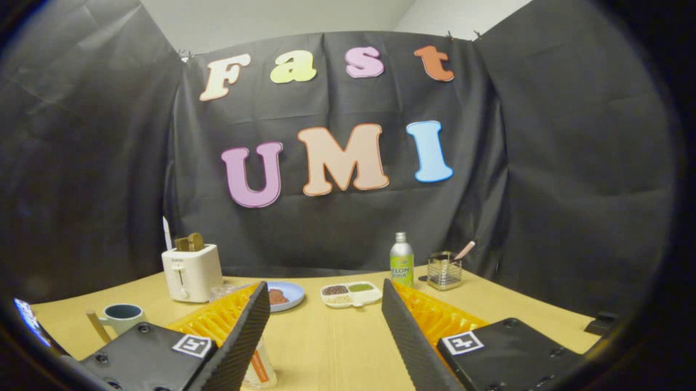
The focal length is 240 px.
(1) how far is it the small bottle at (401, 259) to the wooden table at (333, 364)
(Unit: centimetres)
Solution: 33.1
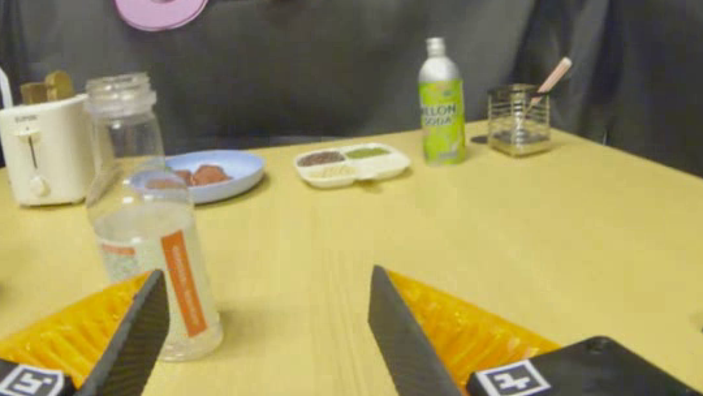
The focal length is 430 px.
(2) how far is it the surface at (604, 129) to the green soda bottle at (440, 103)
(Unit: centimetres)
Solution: 58.3
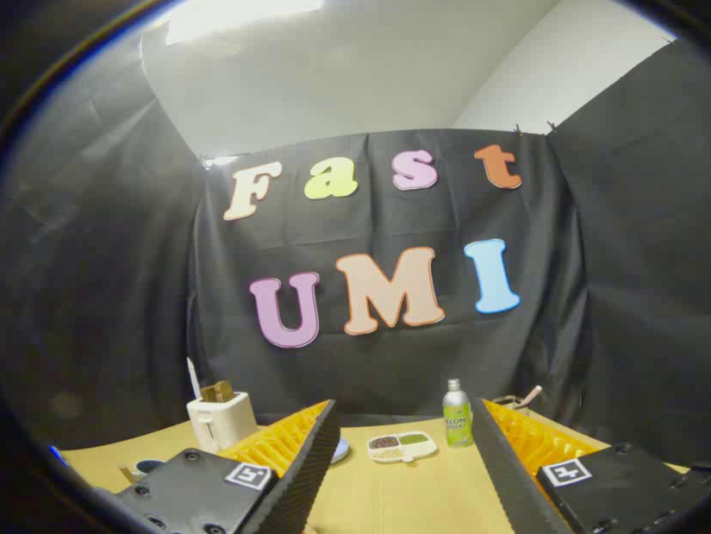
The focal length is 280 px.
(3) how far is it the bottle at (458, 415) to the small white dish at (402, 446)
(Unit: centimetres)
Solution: 17.4
